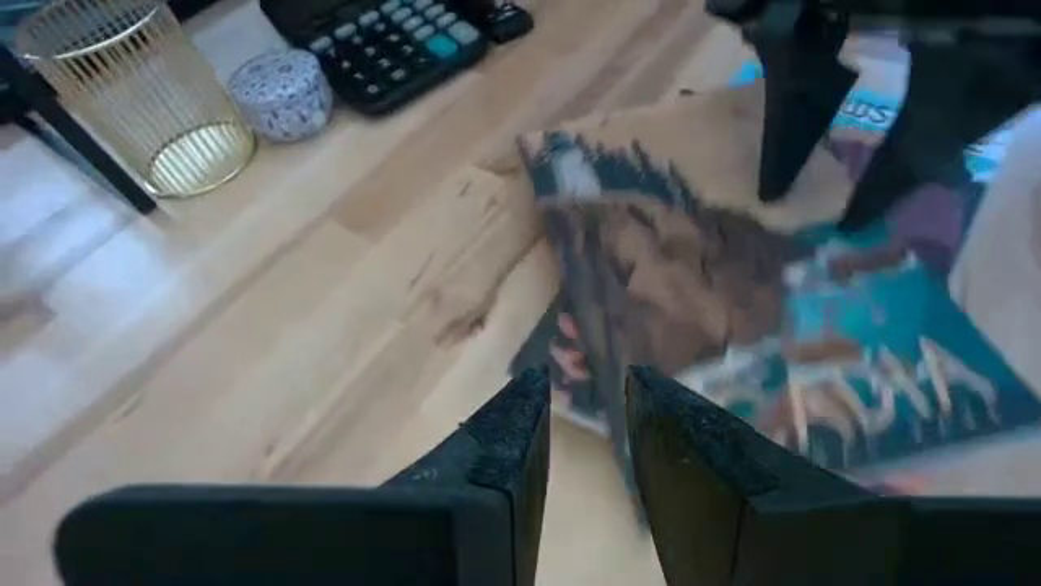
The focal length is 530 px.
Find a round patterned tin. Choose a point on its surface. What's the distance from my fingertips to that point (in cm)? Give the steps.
Where the fingertips would meet: at (574, 390), depth ≈ 11.0 cm
Round patterned tin: at (280, 90), depth ≈ 33.9 cm
Ahead = object depth − fingertip depth = 33.9 − 11.0 = 22.9 cm
Right of the fingertips ≈ -16.9 cm
Down from the fingertips ≈ -15.4 cm
Distance = √(ahead² + right² + down²) = √(22.9² + (-16.9)² + (-15.4)²) = 32.4 cm
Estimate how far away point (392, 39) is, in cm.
39.6
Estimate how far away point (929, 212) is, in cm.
25.5
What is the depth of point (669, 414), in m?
0.08
